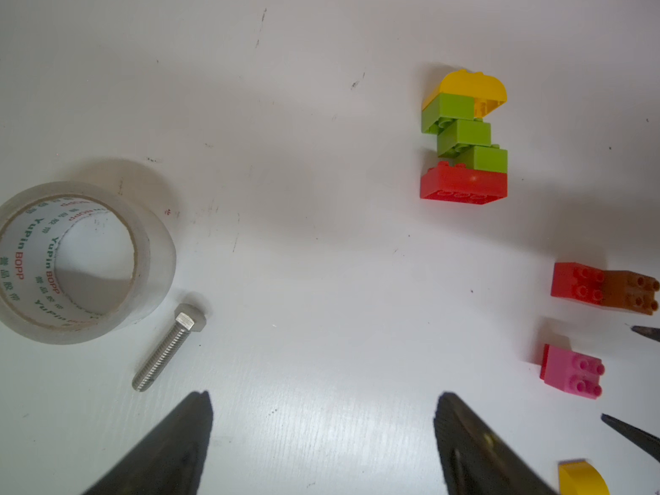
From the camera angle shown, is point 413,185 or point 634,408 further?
point 634,408

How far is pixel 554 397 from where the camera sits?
0.902 feet

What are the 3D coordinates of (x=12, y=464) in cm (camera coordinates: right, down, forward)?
(-22.7, 14.5, 19.6)

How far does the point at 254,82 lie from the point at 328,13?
9.5cm

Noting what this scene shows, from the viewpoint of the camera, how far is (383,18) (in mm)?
270

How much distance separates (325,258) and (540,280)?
0.700 feet

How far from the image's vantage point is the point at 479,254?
27.1 cm

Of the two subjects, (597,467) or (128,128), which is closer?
(128,128)

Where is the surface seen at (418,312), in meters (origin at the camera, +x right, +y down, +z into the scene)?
(0.079, 0.054, 0.257)

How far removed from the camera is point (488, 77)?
0.820ft

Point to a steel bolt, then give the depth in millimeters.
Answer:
(169,347), 207 millimeters

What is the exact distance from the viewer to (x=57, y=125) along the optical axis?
8.46 inches

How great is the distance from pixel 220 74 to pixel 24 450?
30.6 centimetres

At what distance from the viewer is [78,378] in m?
0.207

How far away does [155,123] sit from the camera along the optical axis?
0.747ft

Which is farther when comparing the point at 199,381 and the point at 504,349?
the point at 504,349

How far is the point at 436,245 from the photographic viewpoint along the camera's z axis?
26.4 cm

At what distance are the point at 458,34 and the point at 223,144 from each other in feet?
0.823
